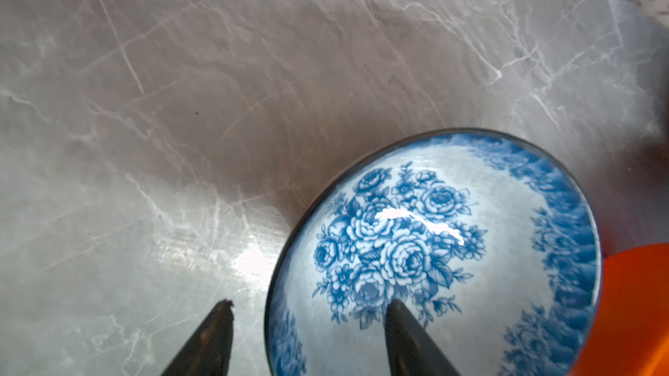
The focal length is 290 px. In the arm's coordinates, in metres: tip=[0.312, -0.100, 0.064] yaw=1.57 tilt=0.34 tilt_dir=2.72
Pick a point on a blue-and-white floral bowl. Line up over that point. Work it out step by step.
Blue-and-white floral bowl: pixel (442, 257)
Spot straight below the gripper: (303, 276)
Error right in the image ≈ 0.072 m
Error up in the image ≈ -0.006 m (measured parallel to the ground, though from here the point appears above the landing spot)
Image right, in the arm's axes = (cos(yaw), sin(yaw)) = (cos(1.57), sin(1.57)) = (0.001, 1.000)
Image up, in the arm's axes = (-sin(yaw), cos(yaw)) = (-1.000, 0.001)
Move = error right × image right + error up × image up = 0.072 × (0.001, 1.000) + (-0.006) × (-1.000, 0.001) = (0.006, 0.072) m
Goal = tip + move = (0.312, -0.100) + (0.006, 0.072) = (0.318, -0.028) m
Distance to move = √(0.006² + 0.072²) = 0.072 m
Lined up before moving (within 0.02 m)? 0.072 ≥ 0.02, so no
